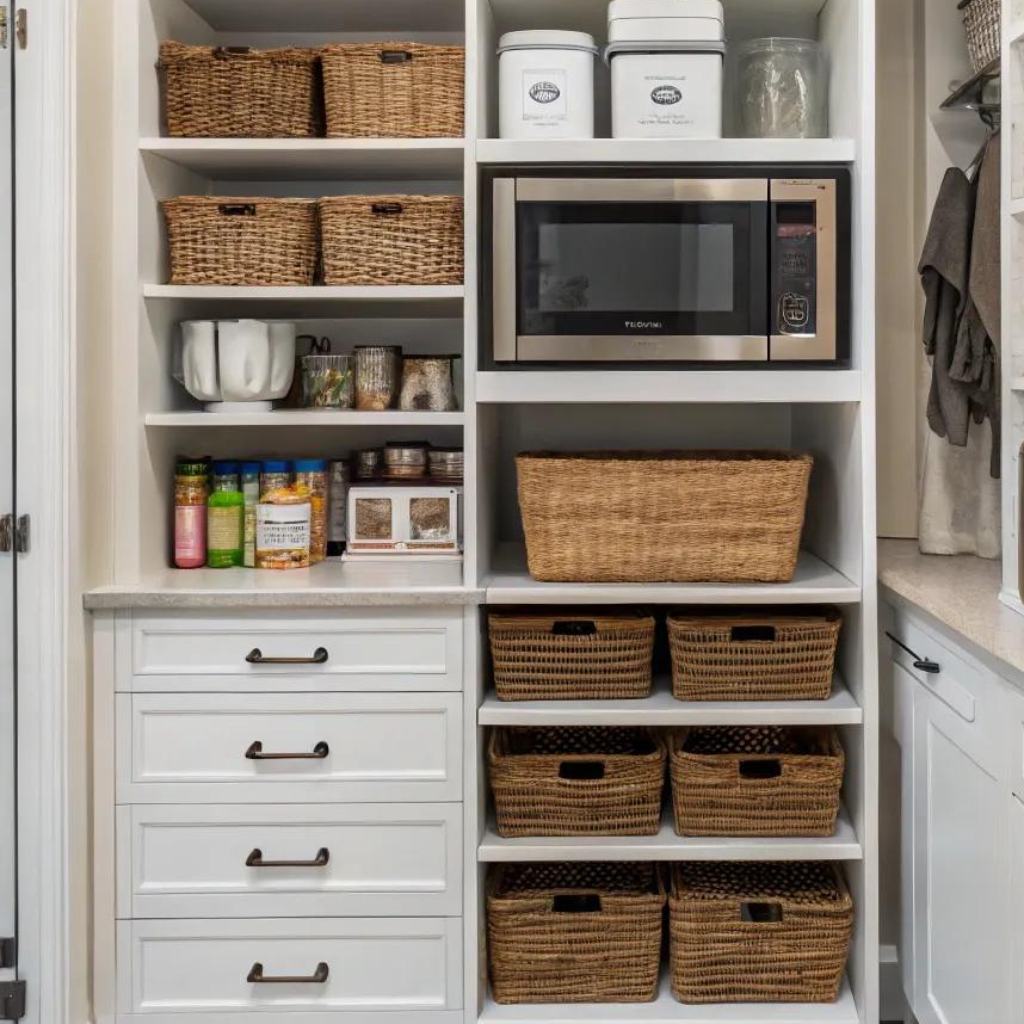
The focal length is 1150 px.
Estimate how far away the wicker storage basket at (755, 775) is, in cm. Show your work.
Endpoints: (669, 780), (844, 780)
True size ≈ 32.5 cm
Apparent size = 844 − 669 = 175 px
Depth = focal length × true size ÷ apparent size = 1150 × 32.5 ÷ 175 = 213.6 cm
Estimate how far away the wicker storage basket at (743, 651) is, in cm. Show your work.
Endpoints: (669, 654), (837, 654)
True size ≈ 31.4 cm
Apparent size = 837 − 669 = 168 px
Depth = focal length × true size ÷ apparent size = 1150 × 31.4 ÷ 168 = 214.9 cm
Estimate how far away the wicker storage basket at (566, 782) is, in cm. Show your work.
Endpoints: (487, 782), (665, 782)
True size ≈ 33.1 cm
Apparent size = 665 − 487 = 178 px
Depth = focal length × true size ÷ apparent size = 1150 × 33.1 ÷ 178 = 213.8 cm
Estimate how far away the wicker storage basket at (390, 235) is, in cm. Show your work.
Endpoints: (319, 240), (464, 240)
True size ≈ 27.9 cm
Apparent size = 464 − 319 = 145 px
Depth = focal length × true size ÷ apparent size = 1150 × 27.9 ÷ 145 = 221.3 cm
